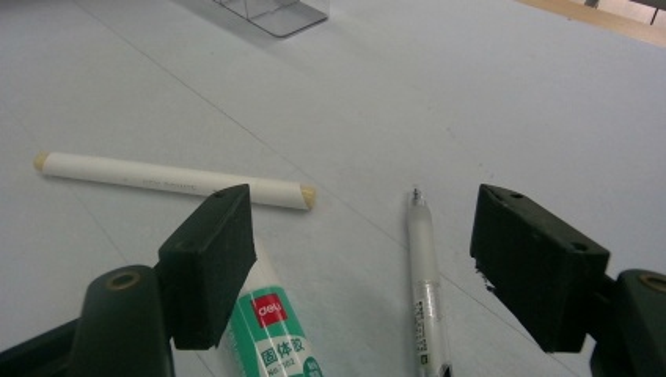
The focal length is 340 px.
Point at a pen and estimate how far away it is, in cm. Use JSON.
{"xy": [434, 358], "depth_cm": 12.3}
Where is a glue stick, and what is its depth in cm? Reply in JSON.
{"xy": [270, 347], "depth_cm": 10.8}
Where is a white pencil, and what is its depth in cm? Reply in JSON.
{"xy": [107, 170], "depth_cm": 17.3}
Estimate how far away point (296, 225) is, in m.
0.166
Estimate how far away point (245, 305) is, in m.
0.116
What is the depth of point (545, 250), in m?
0.071
